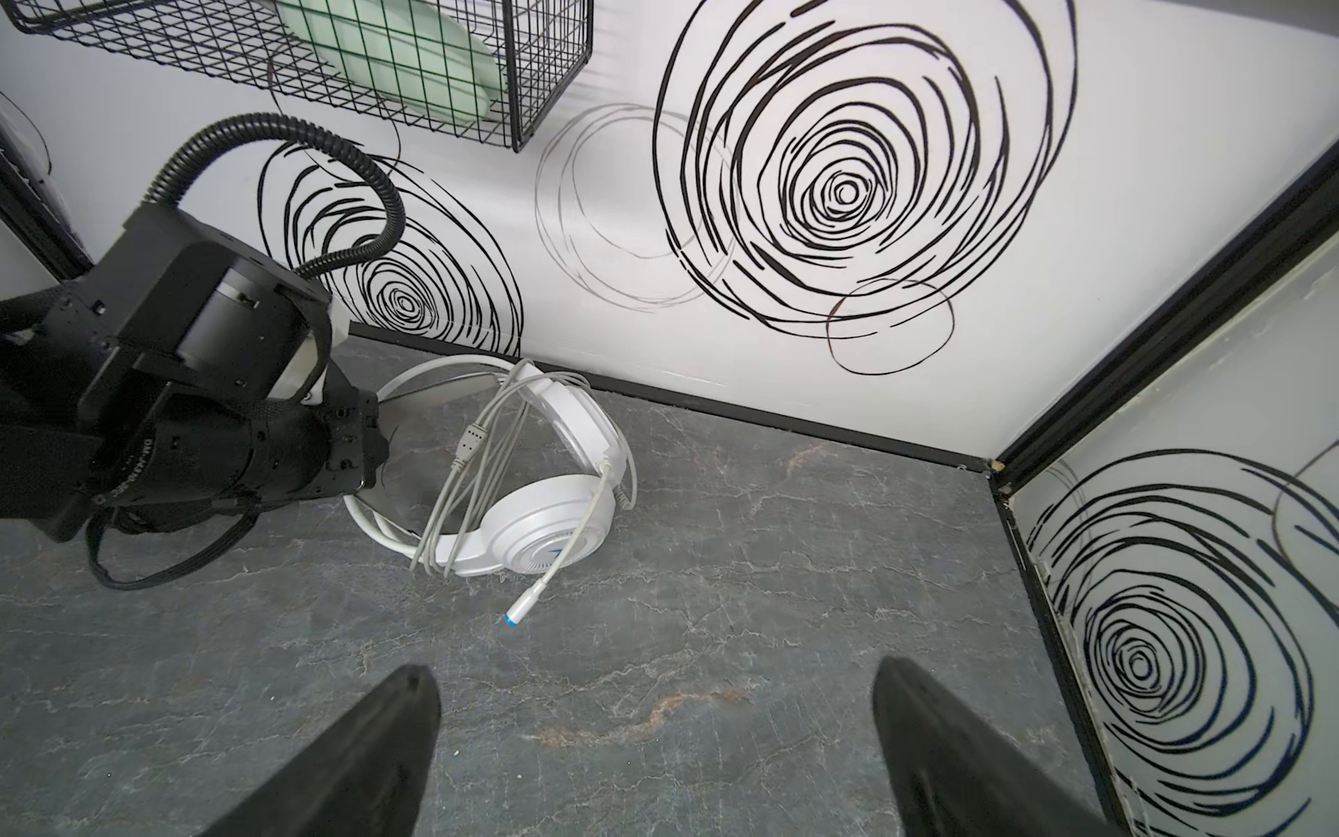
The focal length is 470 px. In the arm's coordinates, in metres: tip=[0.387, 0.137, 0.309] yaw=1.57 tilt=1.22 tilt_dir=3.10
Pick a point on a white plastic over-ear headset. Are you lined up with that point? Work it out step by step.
White plastic over-ear headset: at (546, 524)
Spot straight below the gripper: (596, 822)
Error right in the image ≈ -0.047 m
Error up in the image ≈ 0.130 m
Image right, in the arm's axes = (cos(yaw), sin(yaw)) = (cos(1.57), sin(1.57)) = (0.001, 1.000)
Image up, in the arm's axes = (-sin(yaw), cos(yaw)) = (-1.000, 0.001)
Move = error right × image right + error up × image up = -0.047 × (0.001, 1.000) + 0.130 × (-1.000, 0.001) = (-0.130, -0.047) m
Goal = tip + move = (0.387, 0.137) + (-0.130, -0.047) = (0.257, 0.090) m
Length of the move = √((-0.130)² + (-0.047)²) = 0.138 m
Lined up (within 0.02 m)? 0.138 ≥ 0.02, so no
